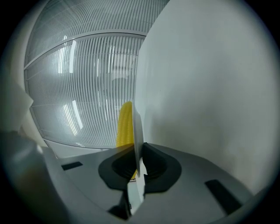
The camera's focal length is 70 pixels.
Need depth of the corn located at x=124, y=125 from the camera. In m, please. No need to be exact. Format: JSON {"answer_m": 0.12}
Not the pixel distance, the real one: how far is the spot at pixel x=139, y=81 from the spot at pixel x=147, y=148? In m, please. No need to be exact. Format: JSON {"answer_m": 0.33}
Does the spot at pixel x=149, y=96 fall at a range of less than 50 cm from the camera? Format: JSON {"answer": true}
